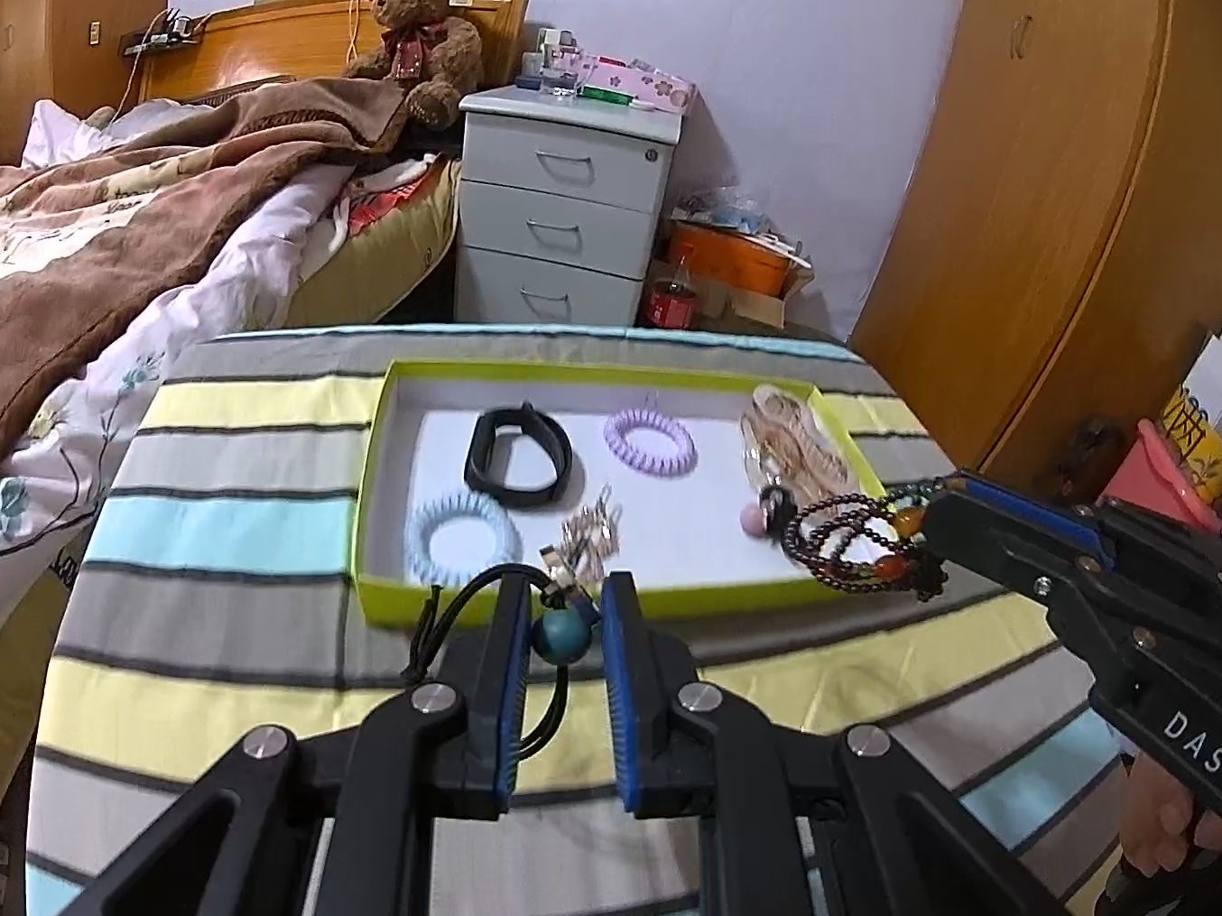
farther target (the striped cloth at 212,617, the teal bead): The striped cloth
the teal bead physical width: 0.013 metres
